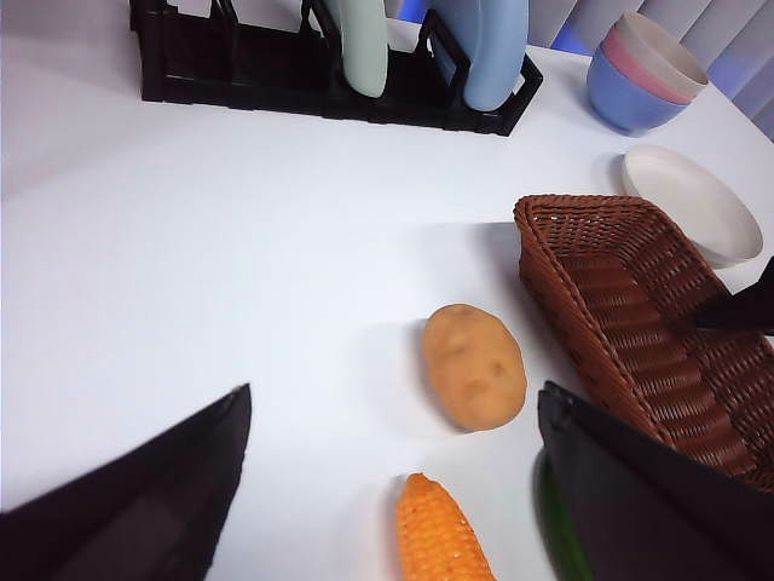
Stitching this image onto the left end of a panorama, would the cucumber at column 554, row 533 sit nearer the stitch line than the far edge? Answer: yes
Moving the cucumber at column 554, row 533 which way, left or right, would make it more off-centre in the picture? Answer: right
